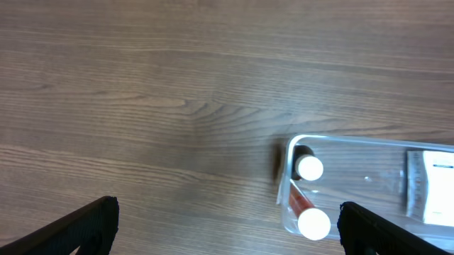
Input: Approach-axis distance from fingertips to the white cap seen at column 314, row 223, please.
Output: about 11.2 centimeters
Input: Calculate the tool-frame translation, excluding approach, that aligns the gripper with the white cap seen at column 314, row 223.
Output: 9.7 centimeters right, 13.5 centimeters down
